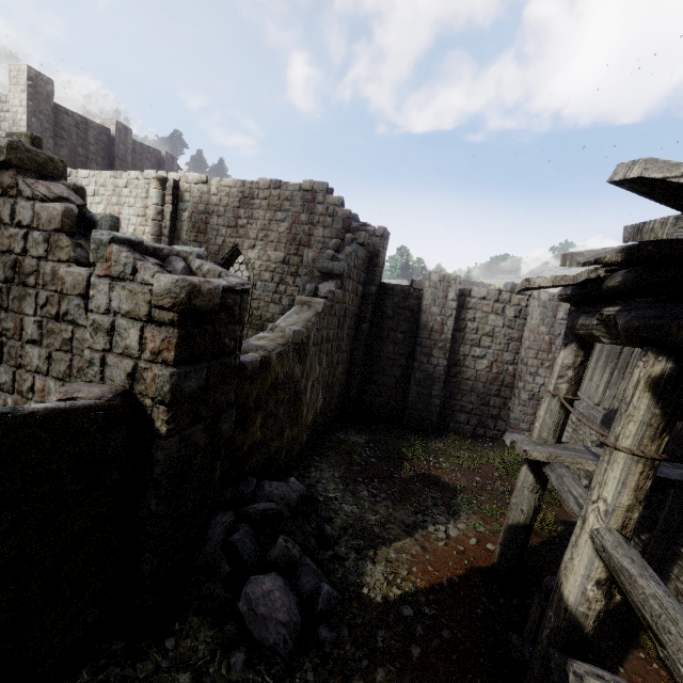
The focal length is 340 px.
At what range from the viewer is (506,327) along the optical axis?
13.9m

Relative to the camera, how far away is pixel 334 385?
11859 millimetres

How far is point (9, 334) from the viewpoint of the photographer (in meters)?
5.09

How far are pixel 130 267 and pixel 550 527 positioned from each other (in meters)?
9.54

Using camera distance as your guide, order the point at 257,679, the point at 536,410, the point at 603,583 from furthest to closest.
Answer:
the point at 536,410 → the point at 257,679 → the point at 603,583

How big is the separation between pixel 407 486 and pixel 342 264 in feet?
21.2

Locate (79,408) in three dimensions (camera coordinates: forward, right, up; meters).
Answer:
(3.30, -2.53, -0.64)

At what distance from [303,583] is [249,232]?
13.0 meters

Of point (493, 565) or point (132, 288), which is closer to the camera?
point (132, 288)

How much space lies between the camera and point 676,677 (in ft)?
7.22

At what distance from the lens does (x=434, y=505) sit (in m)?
8.23

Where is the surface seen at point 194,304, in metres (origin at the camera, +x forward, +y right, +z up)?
(3.90, -1.68, 0.42)

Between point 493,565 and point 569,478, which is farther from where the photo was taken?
point 493,565

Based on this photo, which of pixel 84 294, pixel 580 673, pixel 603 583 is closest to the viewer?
pixel 580 673

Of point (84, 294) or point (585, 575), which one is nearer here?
point (585, 575)

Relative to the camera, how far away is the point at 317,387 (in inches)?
393

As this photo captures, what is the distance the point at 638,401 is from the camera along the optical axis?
3271 millimetres

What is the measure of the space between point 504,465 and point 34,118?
27651 millimetres

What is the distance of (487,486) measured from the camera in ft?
31.9

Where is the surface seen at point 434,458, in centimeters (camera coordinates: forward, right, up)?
(1125, 308, -385)

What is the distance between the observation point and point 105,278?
403 centimetres

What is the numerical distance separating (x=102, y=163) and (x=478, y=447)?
90.9ft

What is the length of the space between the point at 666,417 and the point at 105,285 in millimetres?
6034
